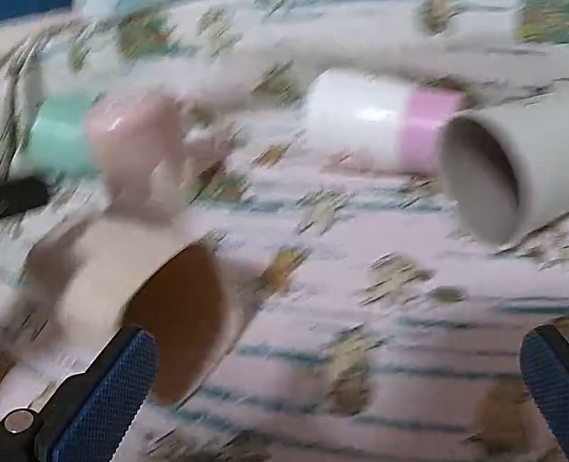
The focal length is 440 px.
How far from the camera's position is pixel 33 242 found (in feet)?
1.190

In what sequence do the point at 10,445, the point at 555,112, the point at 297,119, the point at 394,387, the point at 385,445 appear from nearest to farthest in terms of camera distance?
the point at 10,445, the point at 385,445, the point at 394,387, the point at 555,112, the point at 297,119

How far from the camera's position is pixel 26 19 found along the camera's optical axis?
0.454m

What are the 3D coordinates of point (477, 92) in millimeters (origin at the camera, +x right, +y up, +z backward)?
(160, 116, -327)

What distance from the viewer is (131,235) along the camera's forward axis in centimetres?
19.8

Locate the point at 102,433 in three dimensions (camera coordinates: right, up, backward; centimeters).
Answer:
(-4.0, -4.4, -8.2)

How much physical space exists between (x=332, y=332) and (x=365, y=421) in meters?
0.055

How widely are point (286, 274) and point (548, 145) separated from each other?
0.547 feet

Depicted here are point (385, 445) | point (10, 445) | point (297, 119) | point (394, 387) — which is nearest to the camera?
point (10, 445)

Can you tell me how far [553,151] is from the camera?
195mm

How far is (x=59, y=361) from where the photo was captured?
9.21 inches

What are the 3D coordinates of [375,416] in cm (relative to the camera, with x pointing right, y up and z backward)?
(3.7, -8.0, -17.3)

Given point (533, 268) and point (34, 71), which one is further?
point (34, 71)

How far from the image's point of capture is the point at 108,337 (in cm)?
16.3

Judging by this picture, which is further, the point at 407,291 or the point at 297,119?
the point at 297,119

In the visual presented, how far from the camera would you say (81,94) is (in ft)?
1.560

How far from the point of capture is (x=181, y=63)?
1.325 ft

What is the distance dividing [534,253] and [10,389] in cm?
32.9

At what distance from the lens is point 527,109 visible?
208mm

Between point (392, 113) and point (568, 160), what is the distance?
0.415ft

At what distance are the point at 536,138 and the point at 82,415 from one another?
0.223 m

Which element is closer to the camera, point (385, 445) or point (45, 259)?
point (385, 445)

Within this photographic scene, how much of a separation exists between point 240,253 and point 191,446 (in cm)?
13.9
